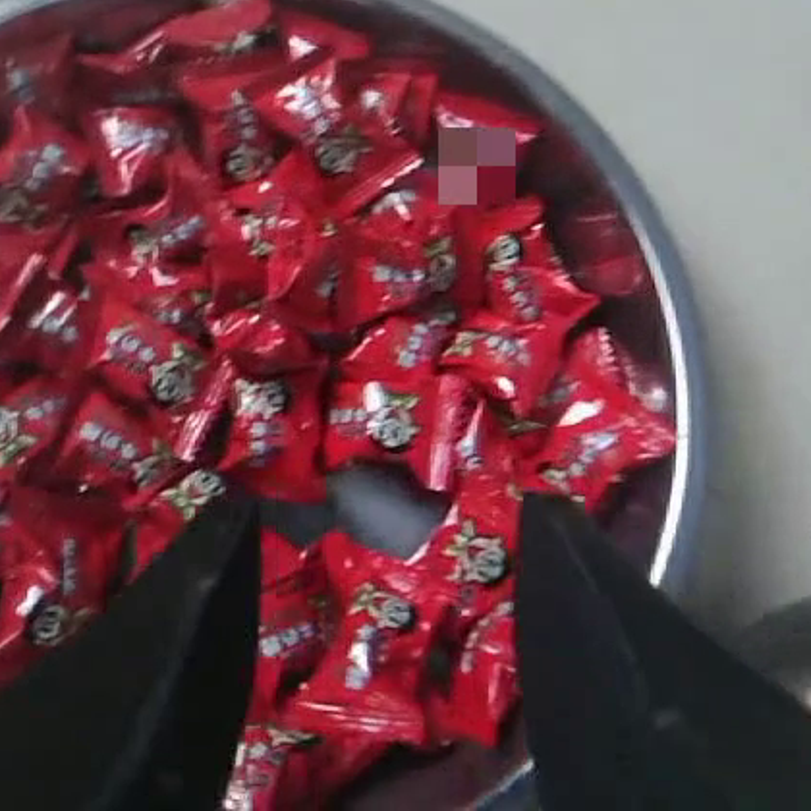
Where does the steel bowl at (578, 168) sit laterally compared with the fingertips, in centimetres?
right by 5.0 cm
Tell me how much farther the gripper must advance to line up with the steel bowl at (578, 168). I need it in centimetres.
14.7 cm
